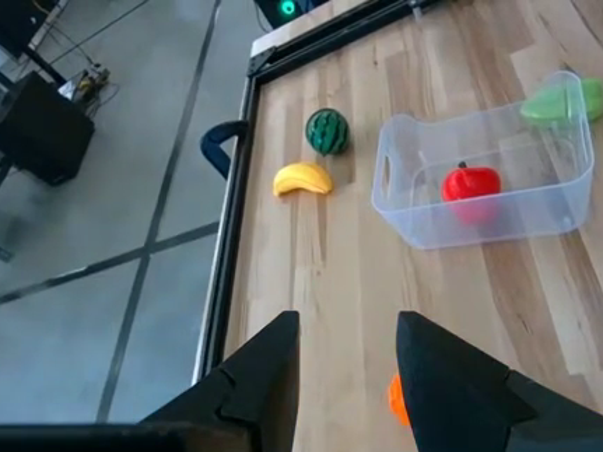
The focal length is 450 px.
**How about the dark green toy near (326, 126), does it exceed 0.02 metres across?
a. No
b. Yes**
b

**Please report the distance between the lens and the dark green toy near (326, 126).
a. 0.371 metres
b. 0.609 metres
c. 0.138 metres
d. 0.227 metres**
b

